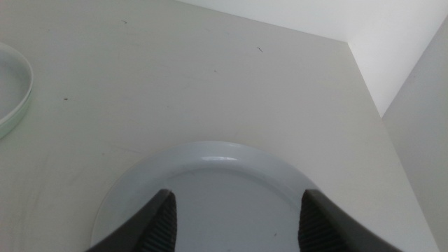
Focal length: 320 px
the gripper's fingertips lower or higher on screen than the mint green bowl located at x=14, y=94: lower
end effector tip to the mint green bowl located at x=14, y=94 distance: 30.3 cm
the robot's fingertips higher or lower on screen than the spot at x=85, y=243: higher
